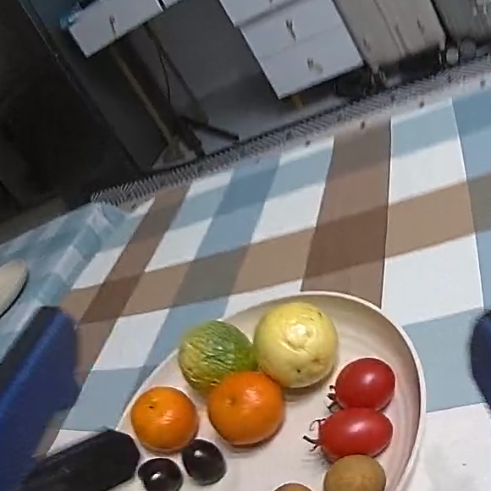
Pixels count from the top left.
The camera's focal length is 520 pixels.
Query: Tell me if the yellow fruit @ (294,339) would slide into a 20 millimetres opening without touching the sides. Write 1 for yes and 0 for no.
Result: 0
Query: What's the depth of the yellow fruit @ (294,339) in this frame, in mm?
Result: 282
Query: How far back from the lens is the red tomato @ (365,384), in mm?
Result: 252
